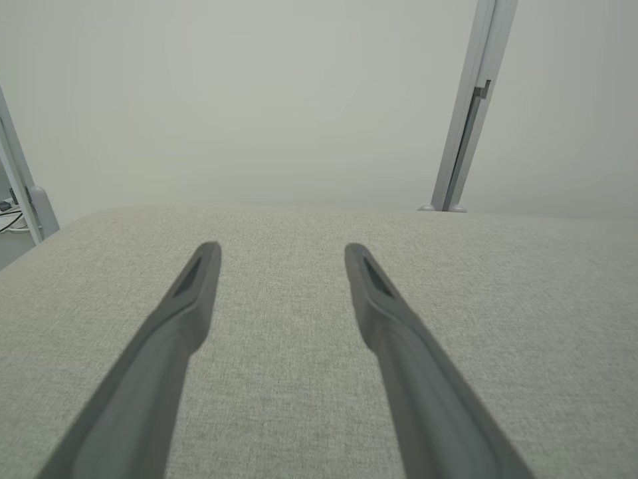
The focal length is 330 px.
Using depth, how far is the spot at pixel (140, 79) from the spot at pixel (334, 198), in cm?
About 48.9 centimetres
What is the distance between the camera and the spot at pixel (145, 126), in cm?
About 68.7 centimetres
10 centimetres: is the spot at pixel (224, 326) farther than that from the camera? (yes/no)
Yes
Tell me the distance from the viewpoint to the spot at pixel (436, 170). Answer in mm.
About 731 millimetres
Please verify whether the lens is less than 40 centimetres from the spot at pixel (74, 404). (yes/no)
Yes
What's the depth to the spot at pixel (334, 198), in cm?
About 76.7 centimetres
